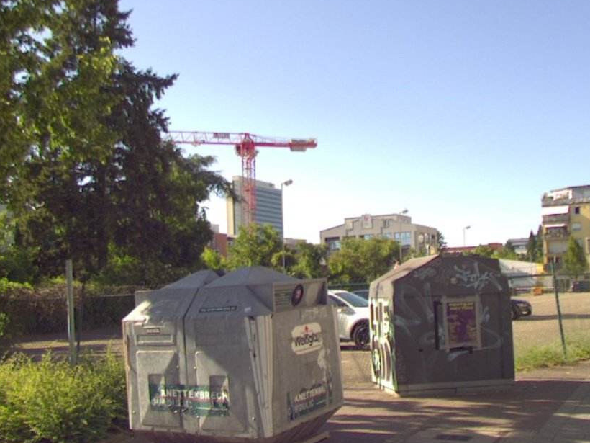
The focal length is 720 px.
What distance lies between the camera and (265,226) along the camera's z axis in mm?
71779

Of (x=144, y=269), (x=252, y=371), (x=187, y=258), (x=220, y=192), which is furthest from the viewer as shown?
(x=220, y=192)

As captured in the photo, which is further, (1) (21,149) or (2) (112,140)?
(2) (112,140)

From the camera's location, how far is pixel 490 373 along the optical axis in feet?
30.7

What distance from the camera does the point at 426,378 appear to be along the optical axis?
30.2 feet

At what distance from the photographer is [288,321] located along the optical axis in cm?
599

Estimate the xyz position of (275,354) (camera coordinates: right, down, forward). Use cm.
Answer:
(-16, 104, 573)

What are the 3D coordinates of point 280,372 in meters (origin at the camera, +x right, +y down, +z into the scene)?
(-0.12, 1.20, 5.77)

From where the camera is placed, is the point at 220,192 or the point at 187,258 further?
the point at 220,192

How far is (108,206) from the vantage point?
39.7 meters

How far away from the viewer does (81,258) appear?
128 feet

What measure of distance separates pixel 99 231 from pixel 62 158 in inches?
1167

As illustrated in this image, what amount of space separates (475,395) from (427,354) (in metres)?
0.80

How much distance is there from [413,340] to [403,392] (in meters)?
0.67

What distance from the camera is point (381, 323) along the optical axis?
32.5 feet

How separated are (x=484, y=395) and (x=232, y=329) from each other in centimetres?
470

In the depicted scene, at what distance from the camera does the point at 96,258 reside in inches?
1551

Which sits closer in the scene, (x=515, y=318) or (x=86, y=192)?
(x=515, y=318)

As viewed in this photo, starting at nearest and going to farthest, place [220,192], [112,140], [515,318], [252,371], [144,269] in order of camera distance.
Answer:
1. [252,371]
2. [515,318]
3. [112,140]
4. [144,269]
5. [220,192]

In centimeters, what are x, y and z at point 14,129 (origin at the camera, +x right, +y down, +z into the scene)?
(-343, -109, 870)

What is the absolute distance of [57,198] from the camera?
38.5 meters

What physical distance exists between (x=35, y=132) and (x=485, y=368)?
6910mm

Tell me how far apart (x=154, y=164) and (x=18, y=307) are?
3156 centimetres
